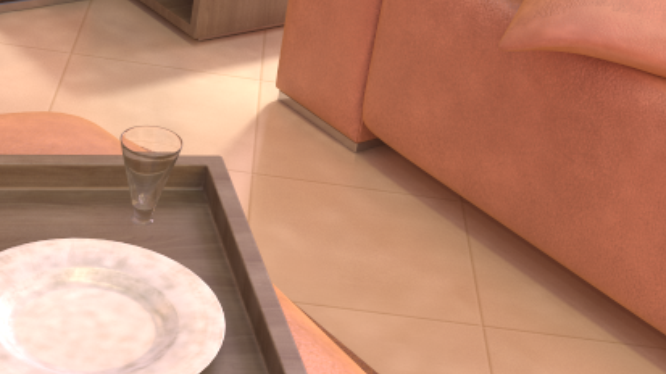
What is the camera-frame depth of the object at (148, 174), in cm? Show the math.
Edge pixels: (132, 126), (150, 223)
Physical span parallel to the image plane ~ 9.7 cm
Apparent span = sqrt((150 - 132)**2 + (223 - 126)**2) = 99 px
Focal length ~ 1430 px
Distance from the camera = focal length * physical span / apparent span = 1430 * 9.7 / 99 = 140.1 cm
